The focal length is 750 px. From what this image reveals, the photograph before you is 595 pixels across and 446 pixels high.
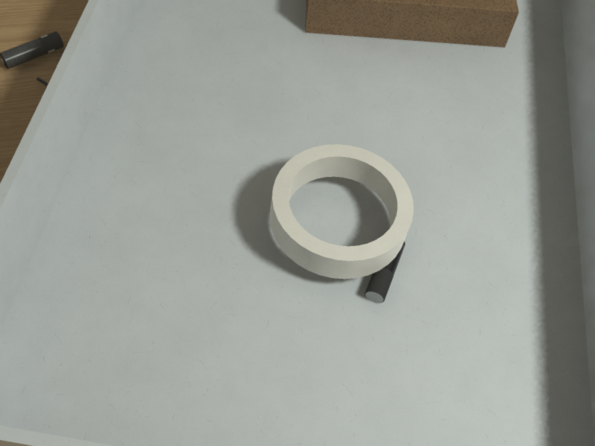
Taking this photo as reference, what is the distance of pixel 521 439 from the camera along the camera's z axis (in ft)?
1.545

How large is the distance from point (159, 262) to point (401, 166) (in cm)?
20.3

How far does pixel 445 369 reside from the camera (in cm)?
49.4

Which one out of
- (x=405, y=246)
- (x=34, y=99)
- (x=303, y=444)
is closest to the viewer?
(x=303, y=444)

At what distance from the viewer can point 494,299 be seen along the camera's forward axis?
52.7cm

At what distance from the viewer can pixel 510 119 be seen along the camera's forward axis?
24.68 inches

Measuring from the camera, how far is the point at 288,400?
474 millimetres

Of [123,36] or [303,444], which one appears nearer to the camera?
[303,444]

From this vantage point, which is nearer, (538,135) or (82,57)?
(82,57)

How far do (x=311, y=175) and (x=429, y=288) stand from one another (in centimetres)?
11.7

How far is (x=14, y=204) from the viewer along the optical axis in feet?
1.556

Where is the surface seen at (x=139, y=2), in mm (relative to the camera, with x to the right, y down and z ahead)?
(-142, -199, 675)

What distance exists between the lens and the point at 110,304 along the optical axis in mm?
503

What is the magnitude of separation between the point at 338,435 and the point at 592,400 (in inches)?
6.65

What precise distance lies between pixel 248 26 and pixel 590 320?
0.377 m

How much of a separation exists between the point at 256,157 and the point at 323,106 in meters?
0.079

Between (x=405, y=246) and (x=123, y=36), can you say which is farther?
(x=123, y=36)

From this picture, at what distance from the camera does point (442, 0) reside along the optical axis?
0.643 m

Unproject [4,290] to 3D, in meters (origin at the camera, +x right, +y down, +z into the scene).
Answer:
(-0.188, 0.043, 0.482)

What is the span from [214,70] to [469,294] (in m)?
0.283

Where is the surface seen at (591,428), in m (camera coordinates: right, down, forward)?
(0.188, 0.131, 0.478)

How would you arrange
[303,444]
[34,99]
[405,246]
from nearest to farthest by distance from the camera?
[303,444], [405,246], [34,99]

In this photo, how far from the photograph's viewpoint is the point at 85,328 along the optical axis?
1.615ft
